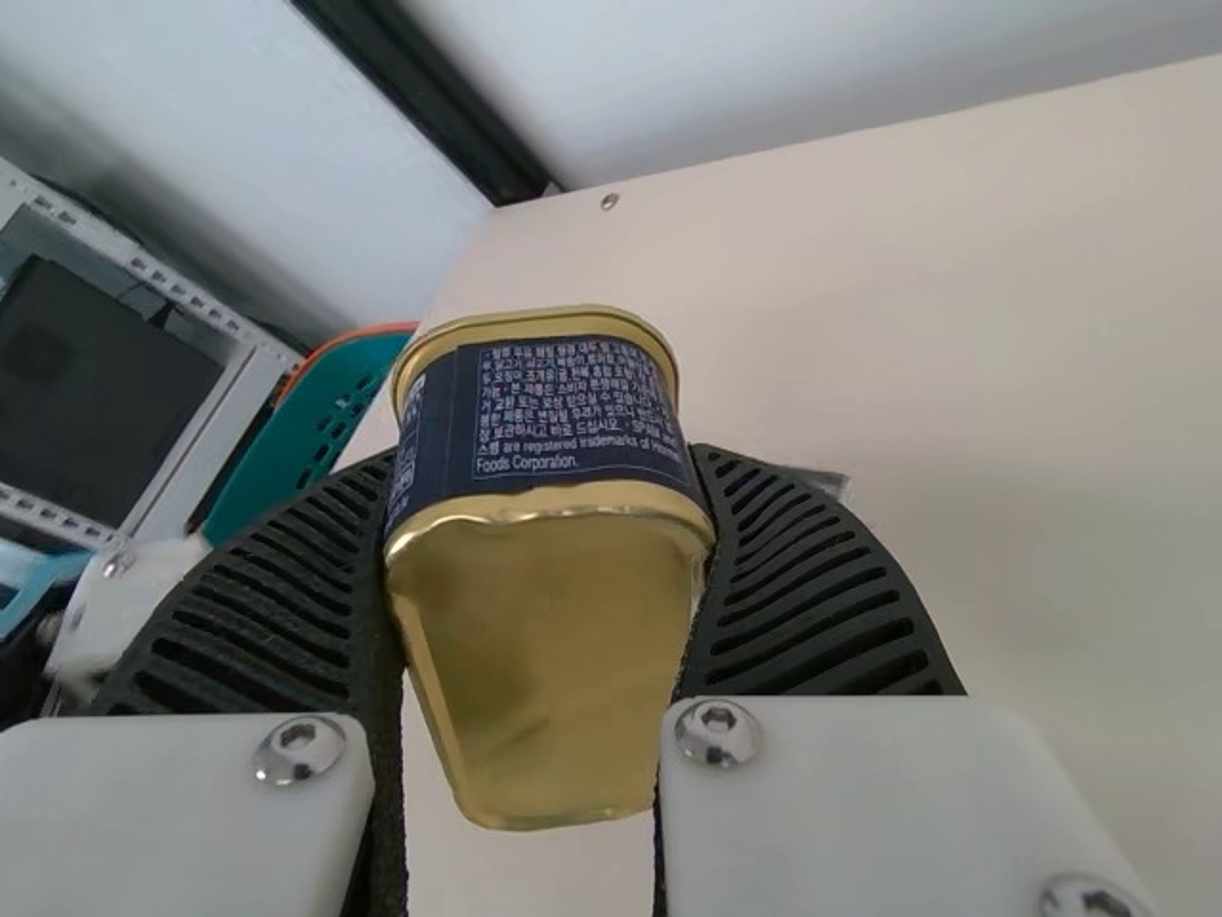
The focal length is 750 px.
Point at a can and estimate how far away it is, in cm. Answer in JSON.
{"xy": [548, 530], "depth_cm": 9.3}
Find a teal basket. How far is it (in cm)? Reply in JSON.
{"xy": [294, 449], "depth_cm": 78.3}
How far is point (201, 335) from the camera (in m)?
1.15
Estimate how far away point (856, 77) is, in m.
0.42
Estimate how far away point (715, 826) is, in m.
0.06
